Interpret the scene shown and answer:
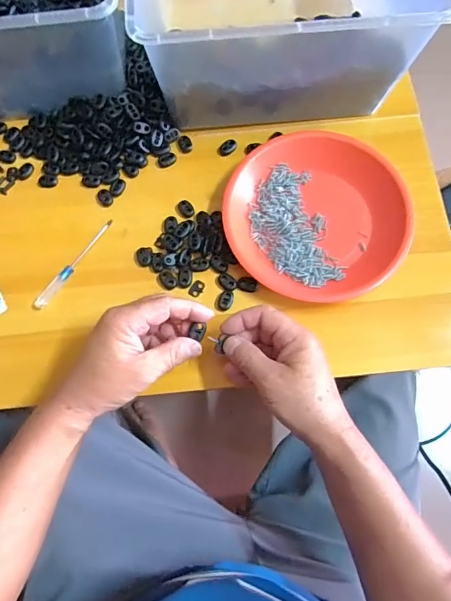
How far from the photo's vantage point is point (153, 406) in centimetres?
89.0

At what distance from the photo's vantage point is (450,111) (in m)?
1.126

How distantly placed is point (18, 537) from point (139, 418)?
54.1 cm

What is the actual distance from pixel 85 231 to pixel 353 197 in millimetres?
301

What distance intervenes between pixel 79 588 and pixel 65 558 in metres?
0.030

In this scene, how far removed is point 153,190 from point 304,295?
0.695ft

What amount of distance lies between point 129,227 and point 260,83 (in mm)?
209

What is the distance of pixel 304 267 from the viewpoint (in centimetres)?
44.2

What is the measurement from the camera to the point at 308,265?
444mm

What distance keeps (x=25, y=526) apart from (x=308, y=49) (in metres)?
0.528

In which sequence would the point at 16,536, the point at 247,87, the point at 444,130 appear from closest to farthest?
the point at 16,536
the point at 247,87
the point at 444,130

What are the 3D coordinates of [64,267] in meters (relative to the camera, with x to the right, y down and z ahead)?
(-0.173, -0.036, 0.453)

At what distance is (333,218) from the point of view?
473mm

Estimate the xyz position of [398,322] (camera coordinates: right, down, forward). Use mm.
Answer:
(191, 24, 466)

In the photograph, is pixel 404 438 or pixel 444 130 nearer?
pixel 404 438

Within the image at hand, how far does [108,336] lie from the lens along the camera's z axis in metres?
0.350

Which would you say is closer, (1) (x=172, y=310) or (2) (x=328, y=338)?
(1) (x=172, y=310)

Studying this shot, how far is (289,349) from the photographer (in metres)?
0.364

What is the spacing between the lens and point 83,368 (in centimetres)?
34.8

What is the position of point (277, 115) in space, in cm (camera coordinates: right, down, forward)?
(6.2, -22.0, 50.2)

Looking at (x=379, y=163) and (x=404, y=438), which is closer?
(x=379, y=163)

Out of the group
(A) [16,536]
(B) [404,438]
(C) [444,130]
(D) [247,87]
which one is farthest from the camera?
(C) [444,130]

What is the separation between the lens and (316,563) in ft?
1.476
